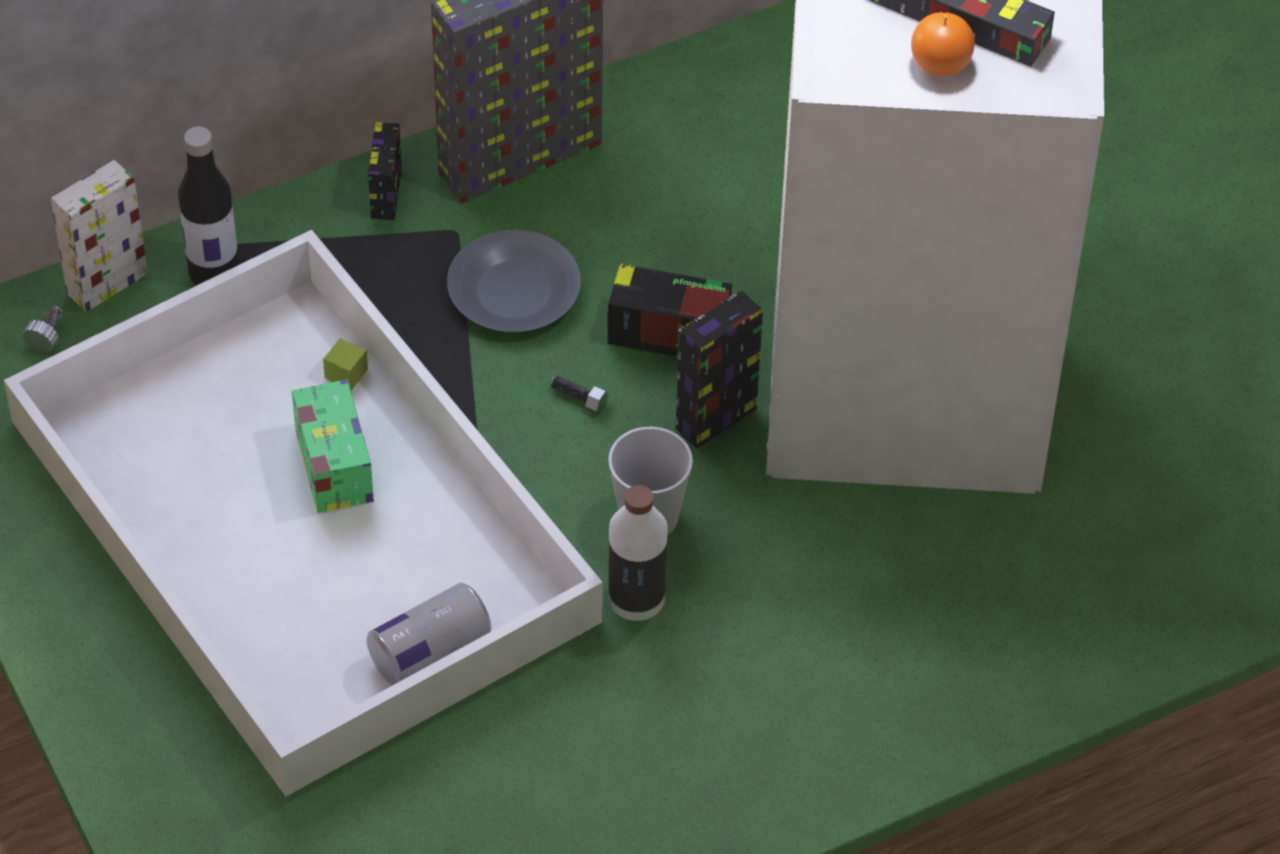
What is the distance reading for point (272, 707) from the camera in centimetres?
390.2

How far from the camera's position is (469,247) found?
168.52 inches

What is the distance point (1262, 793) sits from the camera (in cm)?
497.3

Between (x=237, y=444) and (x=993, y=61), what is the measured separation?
1.006 metres

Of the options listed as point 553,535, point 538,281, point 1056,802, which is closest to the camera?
point 553,535

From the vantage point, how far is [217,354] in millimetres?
4198

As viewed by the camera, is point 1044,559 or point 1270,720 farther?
point 1270,720

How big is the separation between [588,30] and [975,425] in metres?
0.669

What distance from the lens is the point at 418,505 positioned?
406.9 centimetres

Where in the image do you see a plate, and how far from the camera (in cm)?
(513, 280), 427.1 cm

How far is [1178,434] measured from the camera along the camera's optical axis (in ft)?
13.620

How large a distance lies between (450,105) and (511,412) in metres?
0.371

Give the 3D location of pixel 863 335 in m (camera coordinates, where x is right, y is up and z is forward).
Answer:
(0.238, 0.097, 3.898)

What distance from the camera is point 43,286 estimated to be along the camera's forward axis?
13.981 feet

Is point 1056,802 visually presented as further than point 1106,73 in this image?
Yes

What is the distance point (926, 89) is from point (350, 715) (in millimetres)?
883

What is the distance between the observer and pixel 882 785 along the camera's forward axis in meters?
3.857

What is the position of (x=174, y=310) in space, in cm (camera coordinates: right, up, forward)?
(-52.8, 13.2, 415.3)
